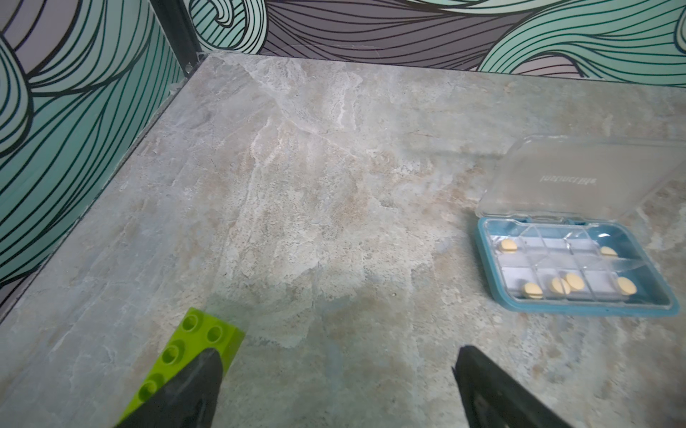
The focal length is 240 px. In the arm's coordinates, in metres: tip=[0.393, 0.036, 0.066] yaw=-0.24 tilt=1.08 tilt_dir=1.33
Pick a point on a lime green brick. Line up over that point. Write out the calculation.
Lime green brick: at (201, 332)
Where the gripper would land: (337, 367)
Error right in the image ≈ -0.081 m
Error up in the image ≈ 0.015 m
Image right, in the arm's axes = (cos(yaw), sin(yaw)) = (cos(-0.24), sin(-0.24)) = (0.971, -0.238)
Image up, in the arm's axes = (-sin(yaw), cos(yaw)) = (0.238, 0.971)
Move = error right × image right + error up × image up = -0.081 × (0.971, -0.238) + 0.015 × (0.238, 0.971) = (-0.075, 0.034) m
Goal = tip + move = (0.393, 0.036) + (-0.075, 0.034) = (0.318, 0.070) m
Length of the move = √((-0.075)² + 0.034²) = 0.082 m
Lined up already (within 0.02 m)? 0.082 ≥ 0.02, so no
